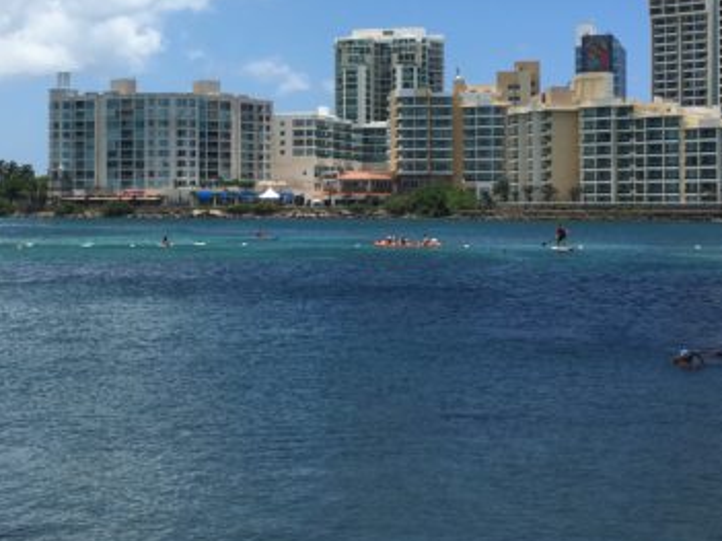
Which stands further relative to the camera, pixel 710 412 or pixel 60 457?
pixel 710 412

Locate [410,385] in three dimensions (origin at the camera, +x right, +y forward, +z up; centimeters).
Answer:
(128, 3106, -306)

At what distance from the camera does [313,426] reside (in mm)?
25273

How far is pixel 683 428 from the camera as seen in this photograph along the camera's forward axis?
25730mm

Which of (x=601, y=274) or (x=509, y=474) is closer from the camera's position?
(x=509, y=474)

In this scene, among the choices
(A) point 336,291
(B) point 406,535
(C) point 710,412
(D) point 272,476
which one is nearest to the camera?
(B) point 406,535

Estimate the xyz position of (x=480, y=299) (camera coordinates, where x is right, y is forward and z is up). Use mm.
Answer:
(6009, 59078, -1420)

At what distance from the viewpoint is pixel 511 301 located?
58.0m

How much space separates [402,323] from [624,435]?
22.5 meters

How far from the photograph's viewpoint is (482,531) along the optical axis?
17.6 metres

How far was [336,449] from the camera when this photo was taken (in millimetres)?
22972

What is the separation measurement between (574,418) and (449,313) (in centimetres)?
2487

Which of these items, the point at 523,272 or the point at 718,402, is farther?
the point at 523,272

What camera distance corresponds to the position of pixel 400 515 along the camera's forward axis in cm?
1837

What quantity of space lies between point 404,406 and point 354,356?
894cm

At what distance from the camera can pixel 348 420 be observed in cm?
2603

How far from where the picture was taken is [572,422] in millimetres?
26117

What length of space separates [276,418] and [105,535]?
9.58m

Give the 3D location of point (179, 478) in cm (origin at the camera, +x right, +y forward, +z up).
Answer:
(-325, 2042, -370)

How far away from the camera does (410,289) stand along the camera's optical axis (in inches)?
2604

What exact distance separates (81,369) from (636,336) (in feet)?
68.3

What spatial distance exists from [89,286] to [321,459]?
46536 millimetres

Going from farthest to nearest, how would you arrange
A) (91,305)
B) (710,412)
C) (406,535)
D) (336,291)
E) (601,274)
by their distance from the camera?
(601,274) > (336,291) > (91,305) > (710,412) > (406,535)
